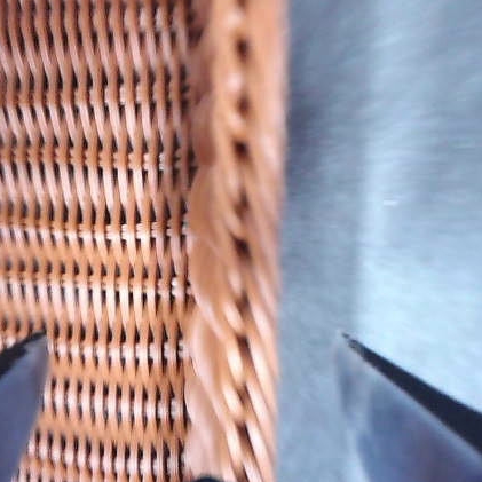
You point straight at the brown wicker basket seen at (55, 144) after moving 2.0 in to the left and 1.6 in up.
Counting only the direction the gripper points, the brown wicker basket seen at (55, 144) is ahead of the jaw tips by 2.7 in.
